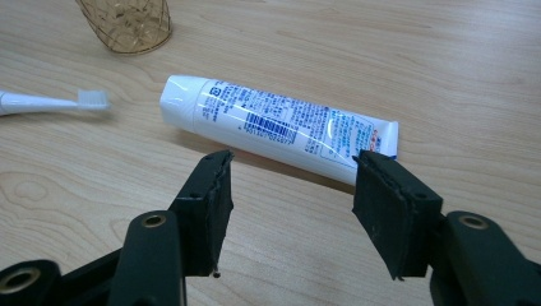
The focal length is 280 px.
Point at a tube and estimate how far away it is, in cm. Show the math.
Position in the image: (274, 120)
Endpoints: (271, 158), (285, 97)
Size in the image = sqrt((285 - 271)^2 + (158 - 97)^2) = 63 px
Physical size: about 4.0 cm
Depth = focal length * physical size / size in the image = 280 * 4.0 / 63 = 17.8 cm
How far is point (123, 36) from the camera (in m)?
0.249
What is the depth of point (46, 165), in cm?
19.2
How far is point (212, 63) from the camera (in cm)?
25.2
